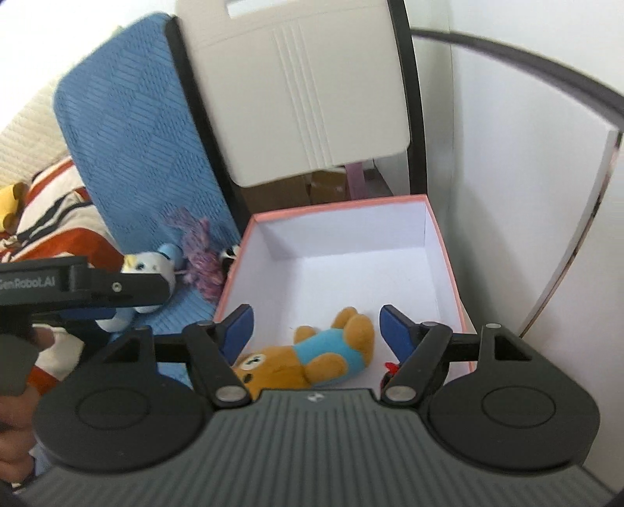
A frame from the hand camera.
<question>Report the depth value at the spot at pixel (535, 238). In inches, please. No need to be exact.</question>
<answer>It's roughly 12 inches from the lens.</answer>
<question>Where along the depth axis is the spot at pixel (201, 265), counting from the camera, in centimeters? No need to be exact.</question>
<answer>Close to 50 centimeters.</answer>
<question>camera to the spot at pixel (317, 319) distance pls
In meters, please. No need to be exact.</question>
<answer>Depth: 0.46 meters.</answer>
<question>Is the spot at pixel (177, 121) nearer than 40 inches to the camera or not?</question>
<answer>yes</answer>
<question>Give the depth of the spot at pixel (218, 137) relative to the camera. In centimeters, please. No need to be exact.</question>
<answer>41 centimeters.</answer>
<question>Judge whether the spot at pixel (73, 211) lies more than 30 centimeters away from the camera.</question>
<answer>yes</answer>
